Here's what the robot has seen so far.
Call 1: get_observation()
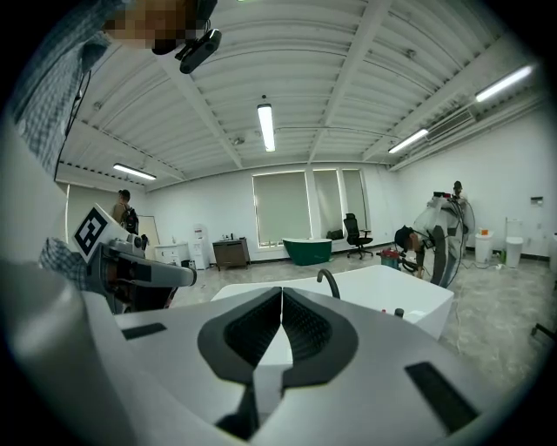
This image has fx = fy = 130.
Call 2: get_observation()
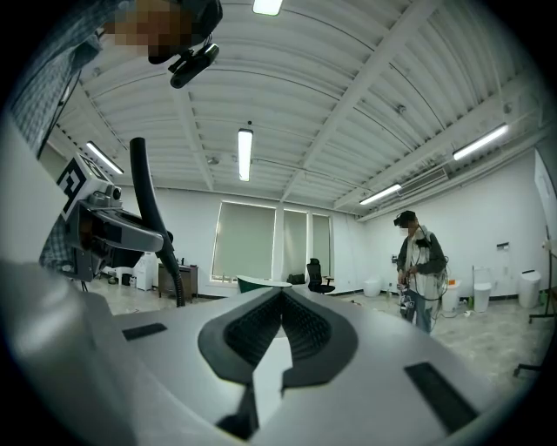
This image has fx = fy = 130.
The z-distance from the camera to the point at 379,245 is 3.7 metres.
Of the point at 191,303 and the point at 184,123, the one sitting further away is the point at 191,303.
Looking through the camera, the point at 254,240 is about 3.5 metres away.
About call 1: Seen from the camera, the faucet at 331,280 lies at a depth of 0.4 metres.
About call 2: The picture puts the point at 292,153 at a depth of 2.2 metres.
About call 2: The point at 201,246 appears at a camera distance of 3.0 metres.
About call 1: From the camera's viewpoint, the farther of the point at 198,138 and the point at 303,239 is the point at 303,239.
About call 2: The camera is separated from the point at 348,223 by 4.4 metres.
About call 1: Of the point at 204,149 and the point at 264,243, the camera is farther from the point at 264,243.
